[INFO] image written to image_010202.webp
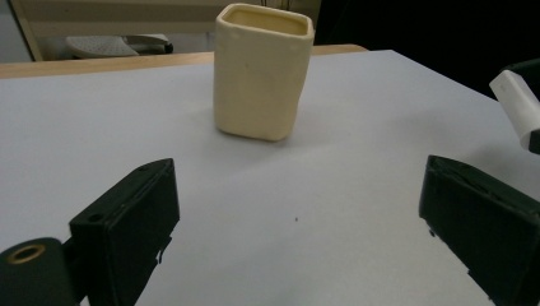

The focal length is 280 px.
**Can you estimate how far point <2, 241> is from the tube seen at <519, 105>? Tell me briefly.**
The distance is about 40.5 cm.

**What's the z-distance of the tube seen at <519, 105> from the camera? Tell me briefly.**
It's roughly 24.2 cm from the lens.

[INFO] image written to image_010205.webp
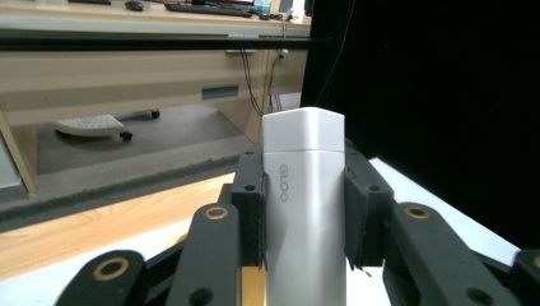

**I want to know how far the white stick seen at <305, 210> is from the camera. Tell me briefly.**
It's about 8.4 cm away.

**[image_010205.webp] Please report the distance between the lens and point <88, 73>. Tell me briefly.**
Maybe 110.7 cm.

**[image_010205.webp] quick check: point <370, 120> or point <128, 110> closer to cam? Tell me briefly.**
The closer one is point <128, 110>.

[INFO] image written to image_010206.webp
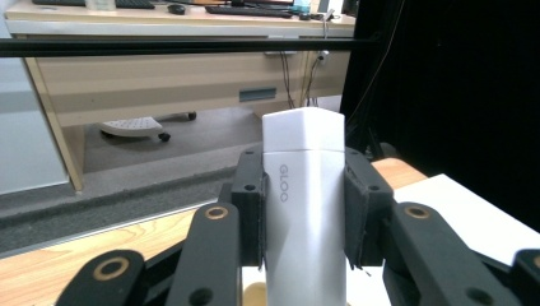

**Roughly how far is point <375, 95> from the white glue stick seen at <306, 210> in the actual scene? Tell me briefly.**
About 137.6 cm apart.

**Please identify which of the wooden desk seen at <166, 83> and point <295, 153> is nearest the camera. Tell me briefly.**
That's point <295, 153>.

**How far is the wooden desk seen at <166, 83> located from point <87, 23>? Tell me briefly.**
They're about 34.8 cm apart.

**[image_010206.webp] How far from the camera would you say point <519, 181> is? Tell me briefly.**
Roughly 101.4 cm.

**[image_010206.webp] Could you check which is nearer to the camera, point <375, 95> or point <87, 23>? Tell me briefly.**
Point <87, 23> is closest.

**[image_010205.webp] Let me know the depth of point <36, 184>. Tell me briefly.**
Roughly 125.7 cm from the viewpoint.

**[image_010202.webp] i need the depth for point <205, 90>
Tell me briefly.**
Point <205, 90> sits about 35.5 cm away.

